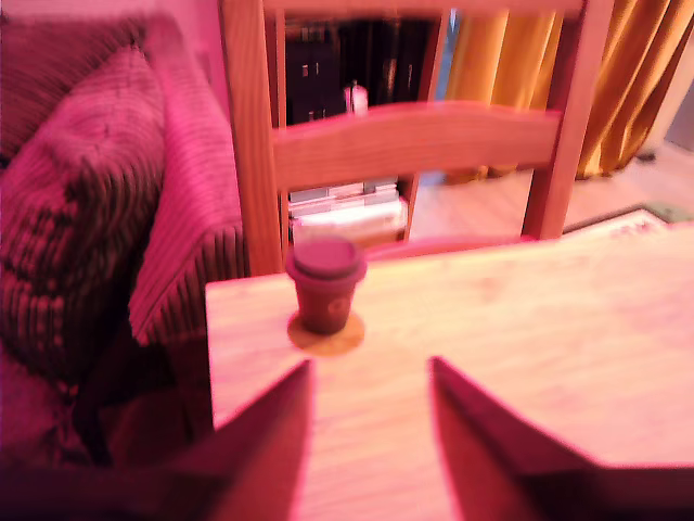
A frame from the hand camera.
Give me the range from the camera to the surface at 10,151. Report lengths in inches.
28.8 inches
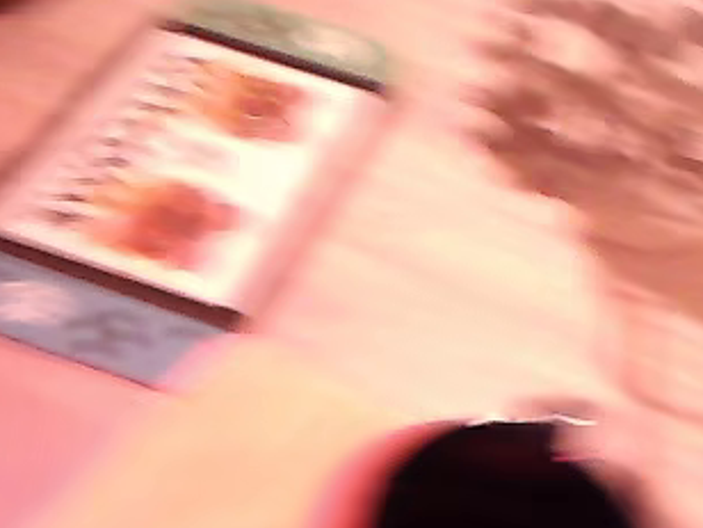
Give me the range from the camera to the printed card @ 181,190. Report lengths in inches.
63.5 inches
